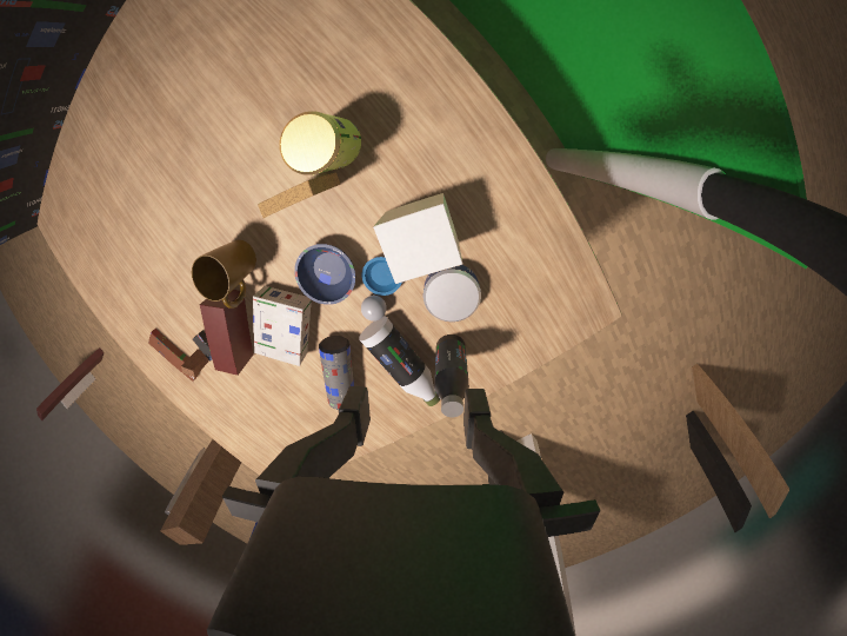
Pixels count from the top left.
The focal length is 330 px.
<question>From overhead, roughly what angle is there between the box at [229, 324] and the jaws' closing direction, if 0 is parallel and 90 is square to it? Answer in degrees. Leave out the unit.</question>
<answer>82</answer>
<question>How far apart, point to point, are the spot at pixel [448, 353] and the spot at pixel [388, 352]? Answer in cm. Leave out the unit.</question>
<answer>9.2</answer>
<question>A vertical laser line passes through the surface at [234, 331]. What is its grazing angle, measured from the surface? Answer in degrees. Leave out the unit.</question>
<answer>1</answer>
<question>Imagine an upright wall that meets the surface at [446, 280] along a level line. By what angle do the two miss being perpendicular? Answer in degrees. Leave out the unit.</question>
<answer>1</answer>
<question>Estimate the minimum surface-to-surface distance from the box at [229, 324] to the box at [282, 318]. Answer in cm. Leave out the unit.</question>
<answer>3.0</answer>
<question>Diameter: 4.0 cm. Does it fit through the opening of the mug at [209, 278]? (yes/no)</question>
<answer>Yes.</answer>
